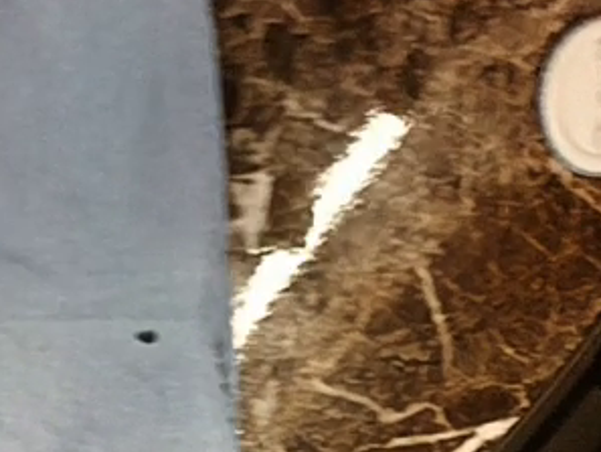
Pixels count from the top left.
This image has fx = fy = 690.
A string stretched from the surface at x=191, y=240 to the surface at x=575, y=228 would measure 106 millimeters.
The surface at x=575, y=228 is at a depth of 186 millimeters.
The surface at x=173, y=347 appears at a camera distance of 169 millimeters.
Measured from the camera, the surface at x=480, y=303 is 187 millimeters away.
